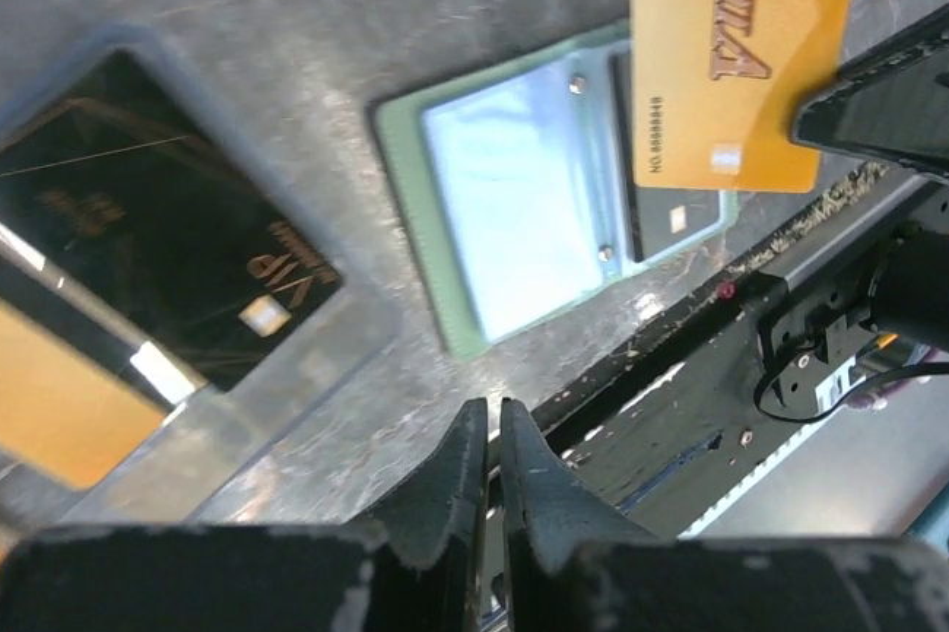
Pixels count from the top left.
Can you tell me if the orange credit card at <735, 41> is right or left of the black card at <111, 184> in this shot?

right

To land on the black card at <111, 184>, should the orange credit card at <735, 41> move up or down on screen?

down

if the fingers only open to 34 millimeters, is the black card at <111, 184> narrow enough for them?

no

